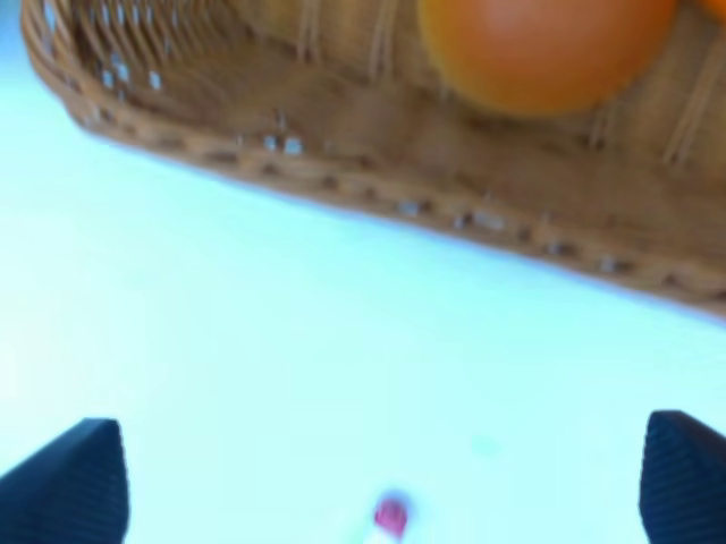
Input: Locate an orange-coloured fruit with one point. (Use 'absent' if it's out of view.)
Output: (545, 44)
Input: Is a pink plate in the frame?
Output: No
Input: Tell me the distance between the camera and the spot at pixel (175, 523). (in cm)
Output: About 28 cm.
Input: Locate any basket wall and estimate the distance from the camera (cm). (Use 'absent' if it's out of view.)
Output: (340, 126), 19 cm
